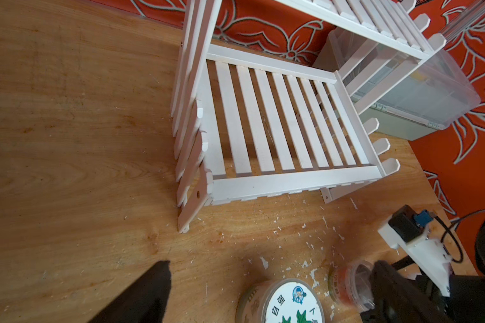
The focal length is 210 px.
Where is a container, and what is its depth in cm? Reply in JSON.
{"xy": [278, 315], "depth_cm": 23.6}
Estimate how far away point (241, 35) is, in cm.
56.9
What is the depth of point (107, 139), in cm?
31.7
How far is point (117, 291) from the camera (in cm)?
24.8
